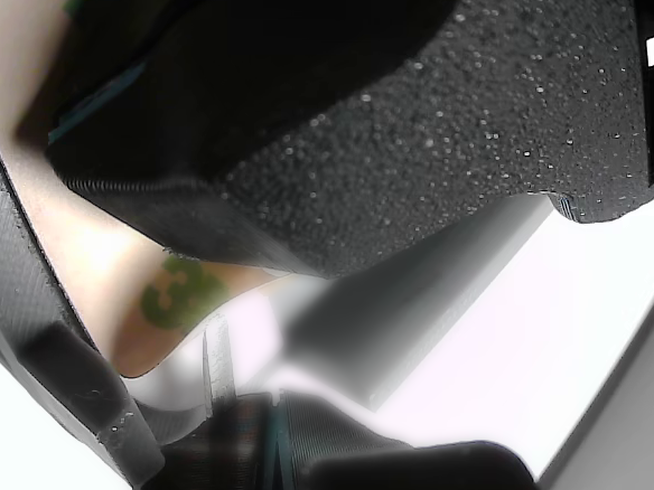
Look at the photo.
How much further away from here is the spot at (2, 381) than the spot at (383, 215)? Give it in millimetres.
That's about 74 mm.

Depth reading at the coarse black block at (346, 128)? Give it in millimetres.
I'd estimate 69 mm.

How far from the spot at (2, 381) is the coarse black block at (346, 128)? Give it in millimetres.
roughly 124 mm

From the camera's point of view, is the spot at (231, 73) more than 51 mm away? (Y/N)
Y

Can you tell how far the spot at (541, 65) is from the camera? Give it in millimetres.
I'd estimate 70 mm.

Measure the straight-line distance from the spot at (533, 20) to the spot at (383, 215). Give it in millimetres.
Best guess: 29 mm.

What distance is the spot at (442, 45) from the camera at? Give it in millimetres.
Maybe 63 mm.

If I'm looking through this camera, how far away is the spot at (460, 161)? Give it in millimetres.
That's 80 mm.

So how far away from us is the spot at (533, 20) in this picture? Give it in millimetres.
64 mm.

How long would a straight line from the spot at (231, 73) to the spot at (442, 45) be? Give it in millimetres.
Just about 19 mm.

